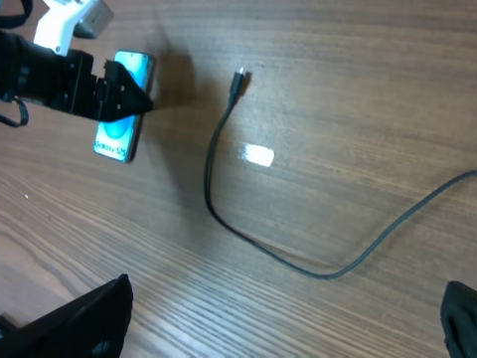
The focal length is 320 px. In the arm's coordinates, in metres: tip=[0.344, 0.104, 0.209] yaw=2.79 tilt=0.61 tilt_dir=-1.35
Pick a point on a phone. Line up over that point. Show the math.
Phone: at (116, 133)
Spot straight below the gripper: (372, 233)
Offset right in the image ≈ -0.327 m
Offset up in the image ≈ 0.118 m
Image right, in the arm's axes = (cos(yaw), sin(yaw)) = (cos(2.79), sin(2.79)) = (-0.939, 0.344)
Image up, in the arm's axes = (-sin(yaw), cos(yaw)) = (-0.344, -0.939)
Move = offset right × image right + offset up × image up = -0.327 × (-0.939, 0.344) + 0.118 × (-0.344, -0.939) = (0.266, -0.223) m
Goal = tip + move = (0.344, 0.104) + (0.266, -0.223) = (0.610, -0.119) m
Length of the move = √(0.266² + (-0.223)²) = 0.347 m
Lined up before moving (within 0.02 m)? 0.347 ≥ 0.02, so no
